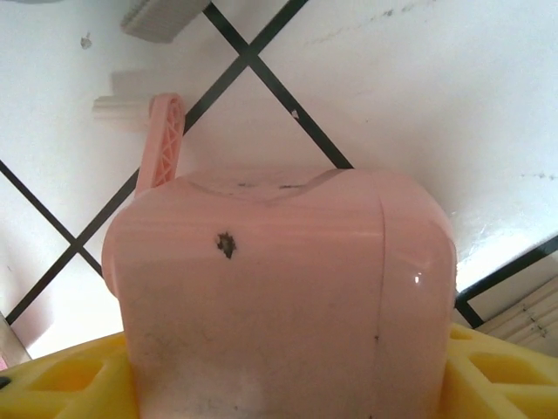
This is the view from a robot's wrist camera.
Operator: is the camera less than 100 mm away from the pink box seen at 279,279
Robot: Yes.
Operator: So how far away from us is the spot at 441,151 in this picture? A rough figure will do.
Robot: 98 mm.
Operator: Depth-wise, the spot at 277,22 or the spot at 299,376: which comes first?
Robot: The spot at 299,376.
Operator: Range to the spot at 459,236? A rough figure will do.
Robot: 104 mm.
